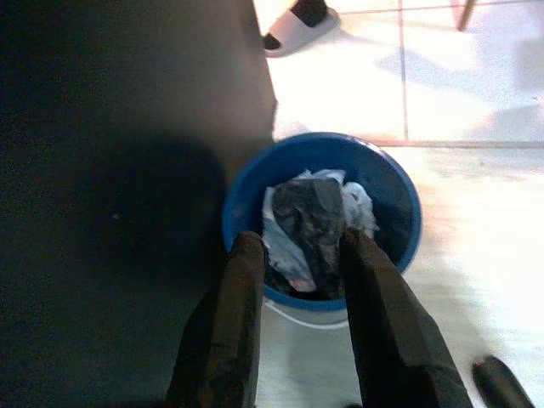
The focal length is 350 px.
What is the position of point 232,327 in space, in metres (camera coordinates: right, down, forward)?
(-0.008, 0.023, 0.065)

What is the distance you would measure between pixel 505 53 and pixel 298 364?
0.93 metres

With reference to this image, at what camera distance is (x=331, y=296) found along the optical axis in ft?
1.84

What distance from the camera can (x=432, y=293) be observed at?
67.8 cm

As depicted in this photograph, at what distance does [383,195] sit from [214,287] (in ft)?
1.79

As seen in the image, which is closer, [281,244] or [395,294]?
[395,294]

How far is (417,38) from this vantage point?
0.98 meters

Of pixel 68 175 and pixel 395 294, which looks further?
pixel 68 175

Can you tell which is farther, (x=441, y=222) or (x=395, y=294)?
(x=441, y=222)

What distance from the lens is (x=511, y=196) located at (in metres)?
0.74

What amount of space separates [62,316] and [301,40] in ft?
3.18

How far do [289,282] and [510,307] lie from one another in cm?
41.4

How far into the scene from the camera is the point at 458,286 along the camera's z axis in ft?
2.22

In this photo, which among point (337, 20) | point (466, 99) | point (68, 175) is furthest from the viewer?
point (337, 20)

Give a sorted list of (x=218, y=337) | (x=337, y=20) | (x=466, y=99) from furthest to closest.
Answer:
(x=337, y=20) > (x=466, y=99) > (x=218, y=337)

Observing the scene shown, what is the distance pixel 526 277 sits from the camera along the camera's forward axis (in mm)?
659

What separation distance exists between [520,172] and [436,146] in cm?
18.1

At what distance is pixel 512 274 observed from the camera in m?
0.67

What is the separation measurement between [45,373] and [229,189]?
1.264 feet

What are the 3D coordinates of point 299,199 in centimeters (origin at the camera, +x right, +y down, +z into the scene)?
(4.0, -0.6, 58.0)

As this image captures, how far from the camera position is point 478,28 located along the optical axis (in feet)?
3.15

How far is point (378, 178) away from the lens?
1.892 feet

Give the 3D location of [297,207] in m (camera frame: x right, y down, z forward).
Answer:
(0.036, 0.008, 0.581)
